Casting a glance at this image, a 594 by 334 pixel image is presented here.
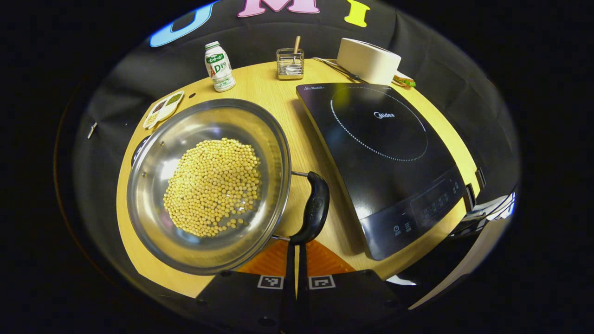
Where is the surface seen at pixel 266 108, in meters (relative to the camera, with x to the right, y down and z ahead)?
(-0.067, -0.153, 0.298)

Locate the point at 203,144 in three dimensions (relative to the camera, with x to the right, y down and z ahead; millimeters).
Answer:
(-173, -54, 233)

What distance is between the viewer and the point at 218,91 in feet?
1.104

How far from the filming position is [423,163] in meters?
0.175

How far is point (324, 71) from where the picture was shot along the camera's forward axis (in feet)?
1.302

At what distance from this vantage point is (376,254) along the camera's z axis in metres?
0.124

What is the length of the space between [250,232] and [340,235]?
0.396 ft

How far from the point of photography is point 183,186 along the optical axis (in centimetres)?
19.8

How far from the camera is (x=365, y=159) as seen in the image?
18.0 centimetres

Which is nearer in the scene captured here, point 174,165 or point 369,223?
point 369,223

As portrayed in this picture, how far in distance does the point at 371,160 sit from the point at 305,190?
10.5cm

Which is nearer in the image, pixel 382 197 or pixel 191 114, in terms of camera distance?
pixel 382 197

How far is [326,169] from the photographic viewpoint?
22.6cm

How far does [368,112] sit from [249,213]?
0.871ft

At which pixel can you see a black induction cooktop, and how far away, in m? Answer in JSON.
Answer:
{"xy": [385, 153], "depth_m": 0.184}

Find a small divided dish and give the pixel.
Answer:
(163, 109)

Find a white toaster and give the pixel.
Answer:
(369, 60)

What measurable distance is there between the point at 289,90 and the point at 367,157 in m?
0.285

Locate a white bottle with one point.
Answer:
[219,66]

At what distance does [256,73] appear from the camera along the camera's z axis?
39.4 centimetres

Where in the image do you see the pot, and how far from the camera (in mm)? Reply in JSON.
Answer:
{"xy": [209, 185], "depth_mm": 202}

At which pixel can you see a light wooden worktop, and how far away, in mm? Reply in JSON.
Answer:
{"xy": [274, 97], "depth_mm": 320}
